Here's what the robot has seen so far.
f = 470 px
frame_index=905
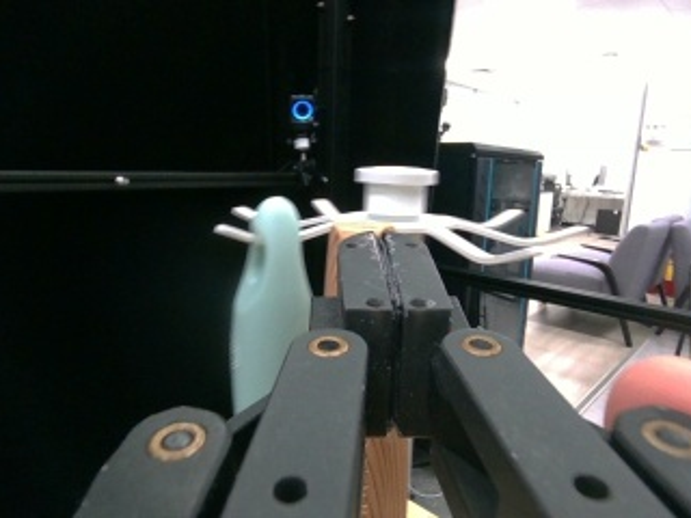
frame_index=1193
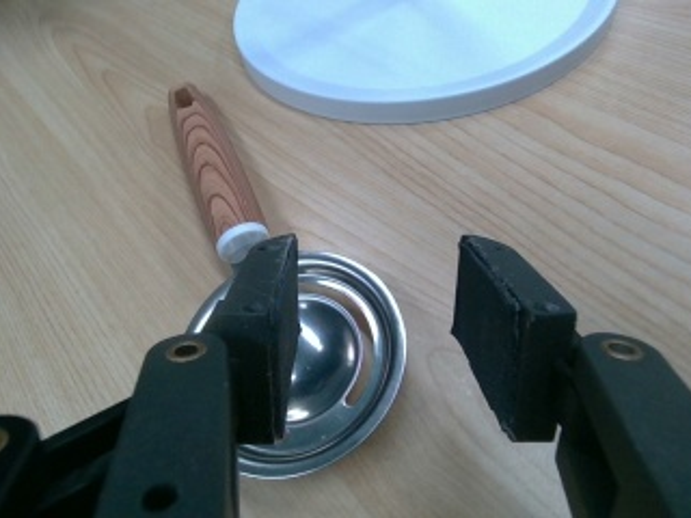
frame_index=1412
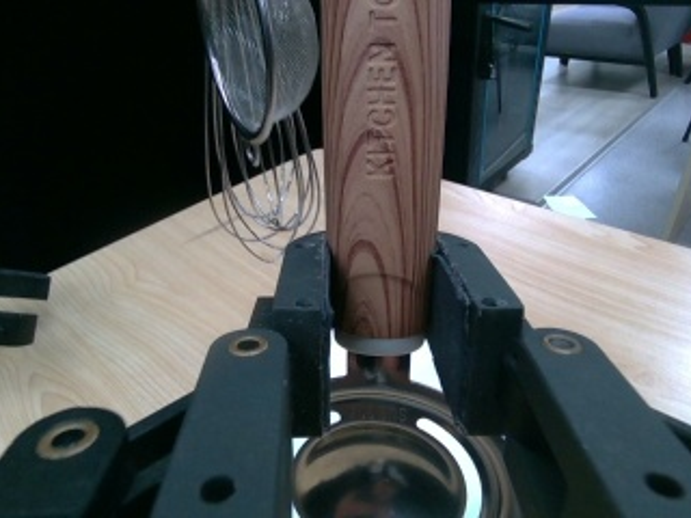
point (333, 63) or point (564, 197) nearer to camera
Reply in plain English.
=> Of point (333, 63) and point (564, 197), the lower depth value goes to point (333, 63).
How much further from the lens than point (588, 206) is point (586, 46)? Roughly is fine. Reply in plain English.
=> Along the viewing axis, point (586, 46) lies beyond point (588, 206) by 0.9 metres.
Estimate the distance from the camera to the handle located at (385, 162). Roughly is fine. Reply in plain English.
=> From where the picture was taken, the handle located at (385, 162) is about 0.1 metres away.
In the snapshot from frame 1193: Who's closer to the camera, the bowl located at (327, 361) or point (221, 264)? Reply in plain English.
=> Of the two, the bowl located at (327, 361) and point (221, 264), the one nearest the camera is the bowl located at (327, 361).
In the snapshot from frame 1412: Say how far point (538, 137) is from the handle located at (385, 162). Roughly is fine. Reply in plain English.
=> The straight-line distance between point (538, 137) and the handle located at (385, 162) is 2.5 metres.
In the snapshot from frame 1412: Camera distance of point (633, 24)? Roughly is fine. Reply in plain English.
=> In camera coordinates, point (633, 24) has a depth of 2.5 metres.
